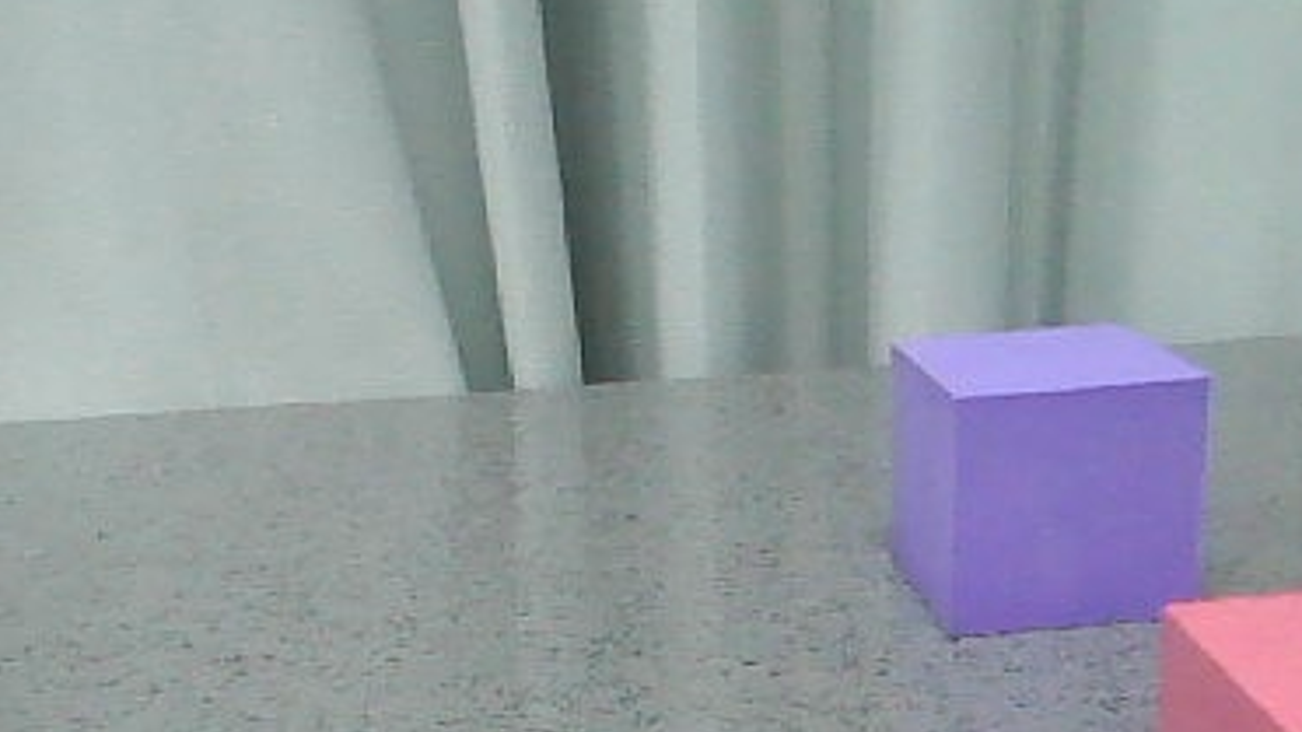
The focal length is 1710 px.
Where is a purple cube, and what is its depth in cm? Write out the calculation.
Position in the image: (1044, 443)
Edges: (894, 479), (1202, 479)
Span in pixels = 1202 - 894 = 308 px
True span ≈ 7.8 cm
Depth = focal length · true span / span in pixels = 1710 · 7.8 / 308 = 43.3 cm
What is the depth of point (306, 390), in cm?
65.3
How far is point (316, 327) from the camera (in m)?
0.645
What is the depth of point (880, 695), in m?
0.383
